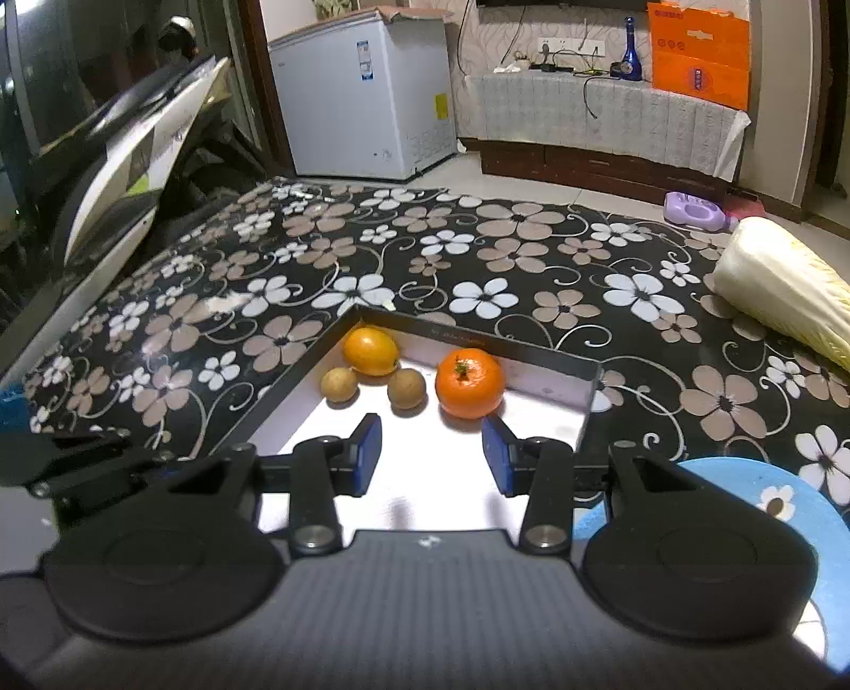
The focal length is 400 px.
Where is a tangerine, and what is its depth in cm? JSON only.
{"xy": [470, 379], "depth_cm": 22.2}
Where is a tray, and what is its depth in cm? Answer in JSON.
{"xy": [432, 480], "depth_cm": 21.2}
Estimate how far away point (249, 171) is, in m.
1.283
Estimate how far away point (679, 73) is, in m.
1.059
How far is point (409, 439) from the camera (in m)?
0.237
